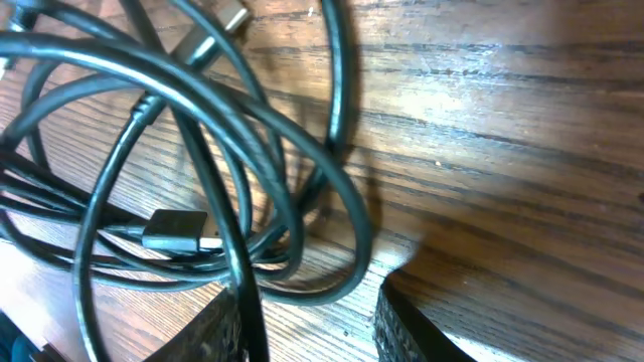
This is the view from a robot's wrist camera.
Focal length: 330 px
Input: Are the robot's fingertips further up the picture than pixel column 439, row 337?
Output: Yes.
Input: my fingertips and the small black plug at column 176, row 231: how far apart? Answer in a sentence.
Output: Distance from the claw tips to the small black plug at column 176, row 231 is estimated at 2.0 inches.
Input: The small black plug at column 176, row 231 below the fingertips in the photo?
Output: No.
